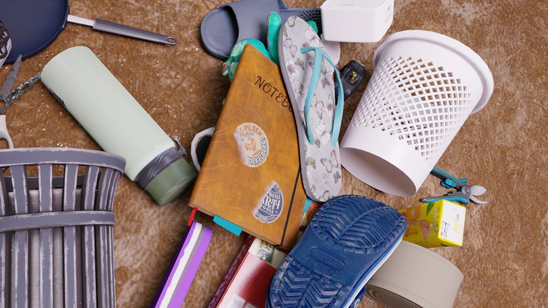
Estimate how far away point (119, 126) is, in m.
0.486
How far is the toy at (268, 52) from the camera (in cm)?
59.6
